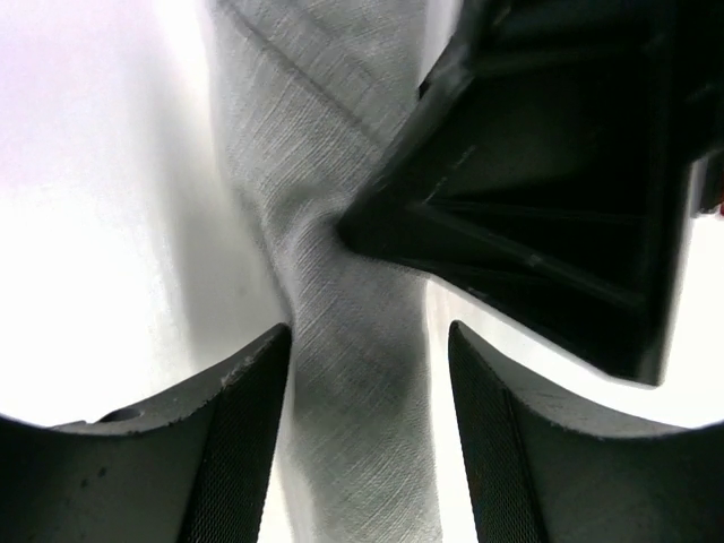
Input: Depth ordering question: the napkin roll at column 352, row 341 in front of the surface at column 531, row 296 relative to the camera?
Output: no
Input: I want to know how far the surface at column 155, row 118 is from the camera.
Output: In camera coordinates, the surface at column 155, row 118 has a depth of 125 millimeters.
Input: I'm checking: the surface at column 563, row 164 further than 100 millimeters from the camera?
Output: no
Input: Please verify whether the lens is less than 230 millimeters from the surface at column 60, row 230.
Output: yes
Input: Of the surface at column 450, row 414 and the surface at column 638, row 453, which is a longer way from the camera?
Output: In terms of distance to the camera, between the surface at column 450, row 414 and the surface at column 638, row 453 the larger belongs to the surface at column 450, row 414.
Input: Depth estimate for the surface at column 422, row 279, please.
Output: The depth of the surface at column 422, row 279 is 145 millimeters.
